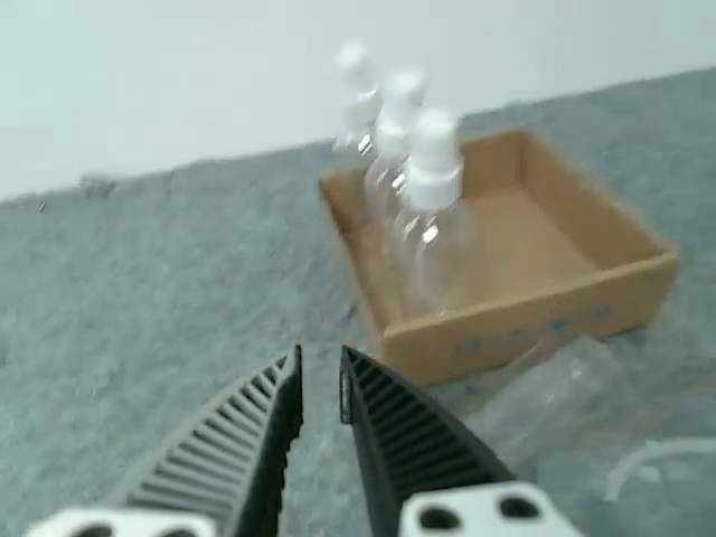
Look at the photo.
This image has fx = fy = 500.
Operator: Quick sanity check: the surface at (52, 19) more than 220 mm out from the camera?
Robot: yes
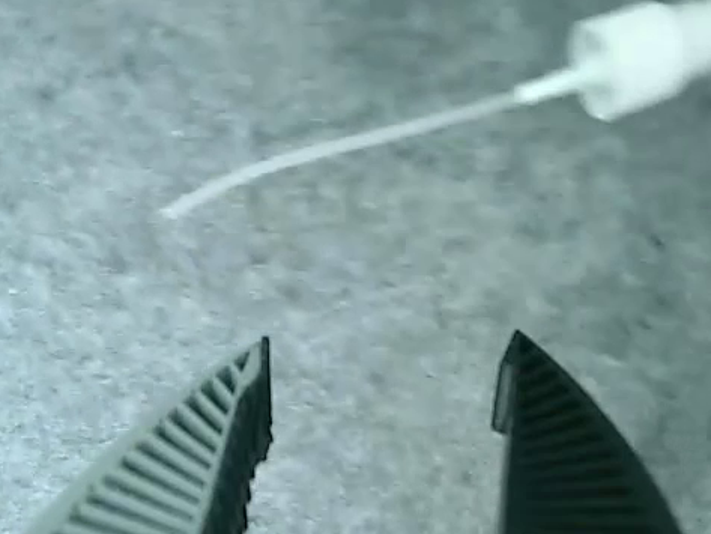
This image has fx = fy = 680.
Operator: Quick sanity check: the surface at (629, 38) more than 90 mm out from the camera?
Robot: yes
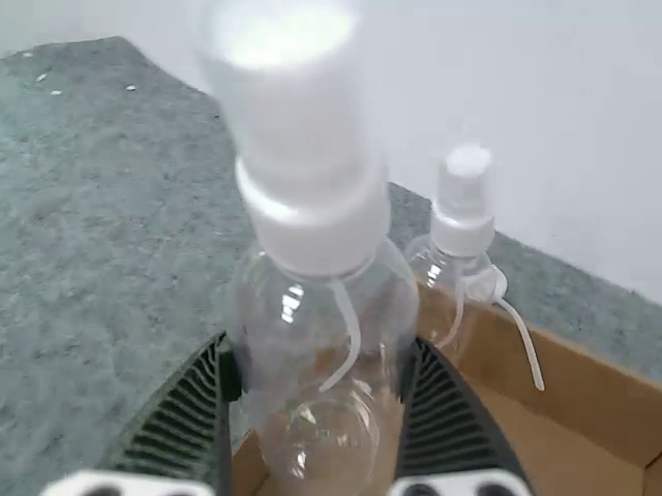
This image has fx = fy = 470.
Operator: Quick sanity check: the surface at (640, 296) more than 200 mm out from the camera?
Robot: yes
